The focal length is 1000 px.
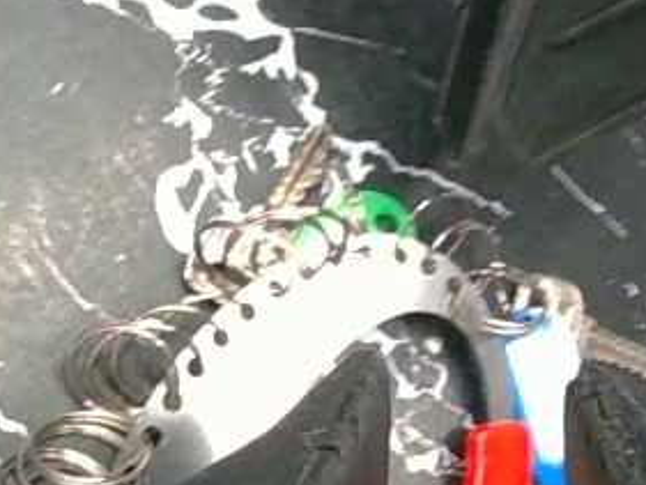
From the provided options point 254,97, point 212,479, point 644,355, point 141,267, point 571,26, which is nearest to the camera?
point 212,479

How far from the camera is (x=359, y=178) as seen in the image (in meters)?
0.247

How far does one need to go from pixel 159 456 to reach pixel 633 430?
0.129m

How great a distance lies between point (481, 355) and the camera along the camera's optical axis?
0.801 feet

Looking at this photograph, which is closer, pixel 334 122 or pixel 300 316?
pixel 300 316

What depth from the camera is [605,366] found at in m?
0.259

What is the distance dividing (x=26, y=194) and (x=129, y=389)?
0.046m

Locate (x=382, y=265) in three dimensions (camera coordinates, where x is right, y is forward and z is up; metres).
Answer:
(0.015, 0.232, -0.005)

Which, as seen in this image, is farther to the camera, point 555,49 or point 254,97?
point 254,97

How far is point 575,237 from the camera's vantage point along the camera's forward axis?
268mm

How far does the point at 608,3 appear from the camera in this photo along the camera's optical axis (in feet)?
0.640

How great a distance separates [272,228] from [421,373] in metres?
0.050

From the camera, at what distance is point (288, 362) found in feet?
0.727

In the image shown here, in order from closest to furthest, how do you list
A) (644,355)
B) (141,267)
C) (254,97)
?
1. (141,267)
2. (254,97)
3. (644,355)

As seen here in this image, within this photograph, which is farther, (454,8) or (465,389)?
(454,8)

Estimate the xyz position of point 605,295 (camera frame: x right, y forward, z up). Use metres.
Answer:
(0.078, 0.266, -0.015)

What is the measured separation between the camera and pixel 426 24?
0.875ft

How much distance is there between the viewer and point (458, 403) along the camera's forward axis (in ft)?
0.791

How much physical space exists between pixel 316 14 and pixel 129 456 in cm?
11.6

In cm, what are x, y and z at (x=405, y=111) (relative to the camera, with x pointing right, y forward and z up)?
(2.2, 25.7, 3.4)

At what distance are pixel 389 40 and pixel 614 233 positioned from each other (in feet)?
0.271

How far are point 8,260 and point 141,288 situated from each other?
0.027 meters

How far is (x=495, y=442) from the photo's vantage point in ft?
0.761
